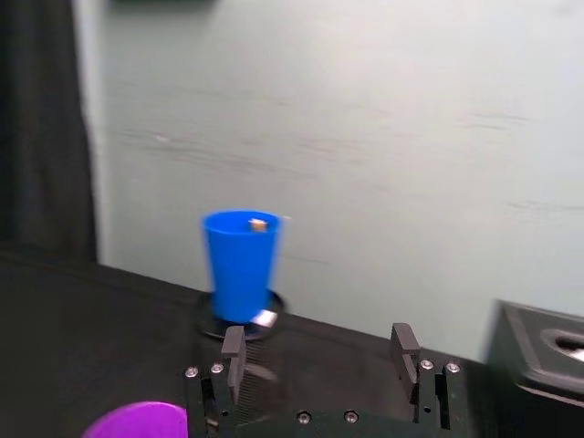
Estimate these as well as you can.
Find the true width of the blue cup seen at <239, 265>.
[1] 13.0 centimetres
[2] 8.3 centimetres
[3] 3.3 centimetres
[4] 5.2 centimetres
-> 4
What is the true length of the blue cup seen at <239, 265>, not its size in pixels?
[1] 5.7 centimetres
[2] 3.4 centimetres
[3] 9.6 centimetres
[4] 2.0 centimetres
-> 3
